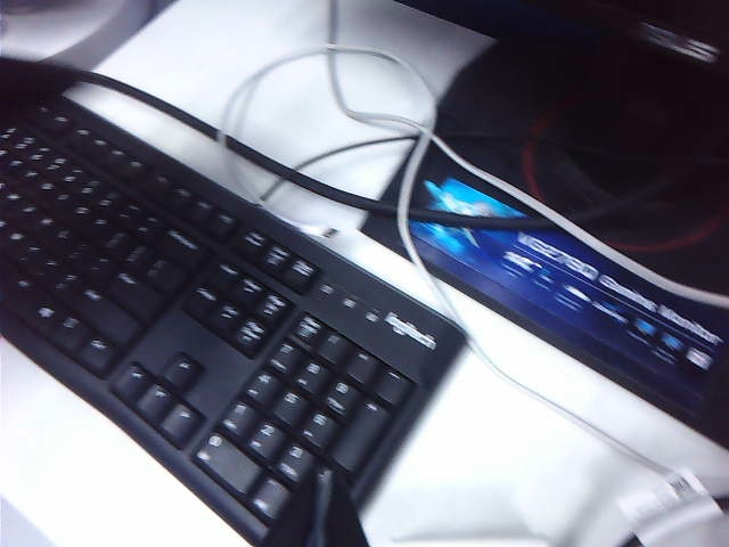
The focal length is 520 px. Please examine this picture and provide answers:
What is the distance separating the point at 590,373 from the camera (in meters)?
0.280

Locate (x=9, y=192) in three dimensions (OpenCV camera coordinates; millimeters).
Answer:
(-250, -55, 360)

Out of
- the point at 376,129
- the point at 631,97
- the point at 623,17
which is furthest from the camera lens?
the point at 376,129

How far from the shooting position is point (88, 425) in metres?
0.296

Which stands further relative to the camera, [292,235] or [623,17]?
[292,235]

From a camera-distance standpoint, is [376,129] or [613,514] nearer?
[613,514]

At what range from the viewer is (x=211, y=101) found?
40.9 cm

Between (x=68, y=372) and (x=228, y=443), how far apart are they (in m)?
0.106

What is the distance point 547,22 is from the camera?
14.68 inches

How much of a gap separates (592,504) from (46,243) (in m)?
0.352

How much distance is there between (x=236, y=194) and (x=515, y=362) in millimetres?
207

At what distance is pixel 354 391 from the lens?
27.2cm

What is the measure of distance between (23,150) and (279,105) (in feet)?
0.618

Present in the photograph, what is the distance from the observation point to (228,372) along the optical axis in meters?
0.283

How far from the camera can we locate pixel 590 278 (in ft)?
0.970

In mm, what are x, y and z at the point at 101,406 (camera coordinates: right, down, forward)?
(-146, 73, 283)

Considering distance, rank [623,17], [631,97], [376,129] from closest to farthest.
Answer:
[623,17] < [631,97] < [376,129]

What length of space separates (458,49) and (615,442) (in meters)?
0.301

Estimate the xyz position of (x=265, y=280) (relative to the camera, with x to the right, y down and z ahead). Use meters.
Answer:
(-0.062, 0.005, 0.307)

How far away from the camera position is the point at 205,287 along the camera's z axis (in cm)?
30.7

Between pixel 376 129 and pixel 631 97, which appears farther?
pixel 376 129

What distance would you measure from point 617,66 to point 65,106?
0.385 meters

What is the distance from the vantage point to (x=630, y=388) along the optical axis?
271 mm
